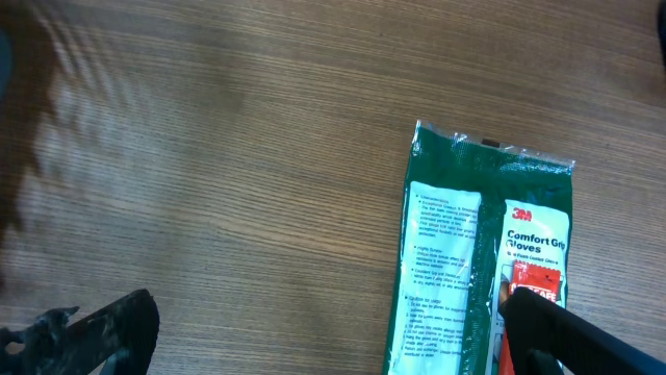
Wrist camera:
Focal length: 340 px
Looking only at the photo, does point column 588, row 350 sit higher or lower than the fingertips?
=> lower
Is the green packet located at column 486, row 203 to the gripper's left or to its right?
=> right
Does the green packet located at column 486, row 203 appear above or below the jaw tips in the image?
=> above
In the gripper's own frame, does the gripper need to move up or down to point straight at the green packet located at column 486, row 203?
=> down
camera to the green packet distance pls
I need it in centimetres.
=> 24.1
